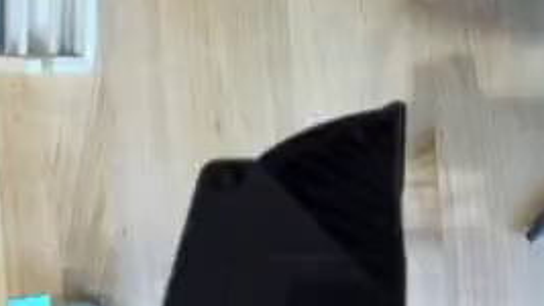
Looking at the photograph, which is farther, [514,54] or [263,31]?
[263,31]

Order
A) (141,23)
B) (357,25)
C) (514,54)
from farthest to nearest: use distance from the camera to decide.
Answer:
(141,23), (357,25), (514,54)

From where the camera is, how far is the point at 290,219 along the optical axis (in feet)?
0.423

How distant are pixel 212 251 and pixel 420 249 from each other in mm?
363

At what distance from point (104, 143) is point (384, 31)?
0.215m

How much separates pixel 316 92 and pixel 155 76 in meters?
0.116

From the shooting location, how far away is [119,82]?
53.9 centimetres

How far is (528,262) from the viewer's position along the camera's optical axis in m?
0.446

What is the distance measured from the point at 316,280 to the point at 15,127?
1.639 feet

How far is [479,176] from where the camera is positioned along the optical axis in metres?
0.451

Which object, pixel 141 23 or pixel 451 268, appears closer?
pixel 451 268

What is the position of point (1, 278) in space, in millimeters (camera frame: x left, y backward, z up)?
(192, -596, -89)

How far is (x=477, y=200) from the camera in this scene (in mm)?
453

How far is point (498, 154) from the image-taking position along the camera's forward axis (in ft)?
1.460

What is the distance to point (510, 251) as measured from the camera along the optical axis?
449mm

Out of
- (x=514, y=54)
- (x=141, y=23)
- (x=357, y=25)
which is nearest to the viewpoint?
(x=514, y=54)

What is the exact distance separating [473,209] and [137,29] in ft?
0.847

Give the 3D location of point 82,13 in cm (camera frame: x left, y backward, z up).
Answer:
(12.6, -53.3, 9.6)

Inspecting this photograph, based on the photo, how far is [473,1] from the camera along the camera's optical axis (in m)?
0.440

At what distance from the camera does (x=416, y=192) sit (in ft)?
1.530

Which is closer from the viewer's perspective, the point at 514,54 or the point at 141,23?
the point at 514,54

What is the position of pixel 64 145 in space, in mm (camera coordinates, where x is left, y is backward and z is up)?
(143, -562, 6)

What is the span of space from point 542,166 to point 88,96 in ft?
1.035
